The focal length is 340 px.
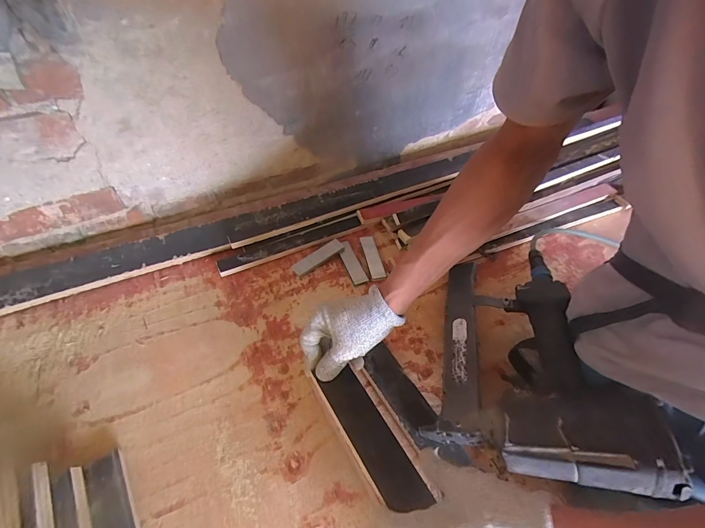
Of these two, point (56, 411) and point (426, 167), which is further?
point (426, 167)

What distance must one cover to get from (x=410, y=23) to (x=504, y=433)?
750mm

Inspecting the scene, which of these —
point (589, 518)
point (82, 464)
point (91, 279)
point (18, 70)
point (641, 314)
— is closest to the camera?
point (589, 518)

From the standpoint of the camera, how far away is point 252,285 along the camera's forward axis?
0.573 m

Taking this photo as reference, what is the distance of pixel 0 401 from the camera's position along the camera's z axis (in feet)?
1.386

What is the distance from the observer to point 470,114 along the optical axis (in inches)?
36.71

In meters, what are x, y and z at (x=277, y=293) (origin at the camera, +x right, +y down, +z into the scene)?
(-0.127, 0.050, 0.566)

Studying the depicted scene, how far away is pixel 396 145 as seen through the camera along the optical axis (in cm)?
84.8

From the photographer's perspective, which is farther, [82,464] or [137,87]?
[137,87]

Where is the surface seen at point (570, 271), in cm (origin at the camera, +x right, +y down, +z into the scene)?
(42.2, 1.6, 65.2)

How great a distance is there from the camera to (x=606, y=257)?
2.273 feet

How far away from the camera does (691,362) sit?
314 millimetres

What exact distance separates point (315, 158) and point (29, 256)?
0.554 metres

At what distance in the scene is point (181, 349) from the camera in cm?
48.8

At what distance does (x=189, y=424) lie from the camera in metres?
0.426

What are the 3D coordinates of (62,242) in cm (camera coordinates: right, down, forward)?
(-51.7, -3.8, 60.0)

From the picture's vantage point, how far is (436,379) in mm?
491

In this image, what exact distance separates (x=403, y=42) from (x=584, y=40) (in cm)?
55.3

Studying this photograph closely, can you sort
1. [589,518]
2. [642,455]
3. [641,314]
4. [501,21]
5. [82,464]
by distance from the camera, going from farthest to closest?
[501,21] > [82,464] > [641,314] > [642,455] > [589,518]

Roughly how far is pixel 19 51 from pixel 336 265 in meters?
0.502

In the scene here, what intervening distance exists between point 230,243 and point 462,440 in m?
0.467

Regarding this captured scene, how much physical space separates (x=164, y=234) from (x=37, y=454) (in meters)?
0.351

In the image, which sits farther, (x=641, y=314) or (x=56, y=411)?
(x=56, y=411)
